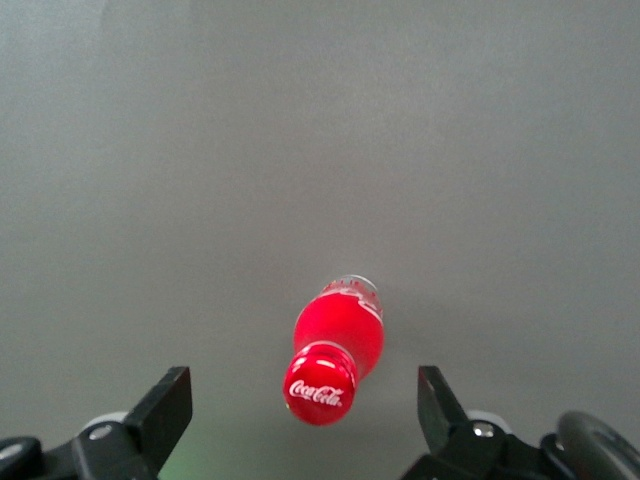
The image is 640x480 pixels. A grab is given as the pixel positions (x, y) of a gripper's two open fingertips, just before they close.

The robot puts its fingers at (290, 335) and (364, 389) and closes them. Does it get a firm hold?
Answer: Yes

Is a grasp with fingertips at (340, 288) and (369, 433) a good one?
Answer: Yes

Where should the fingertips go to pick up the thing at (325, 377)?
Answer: [[275, 335], [385, 367]]

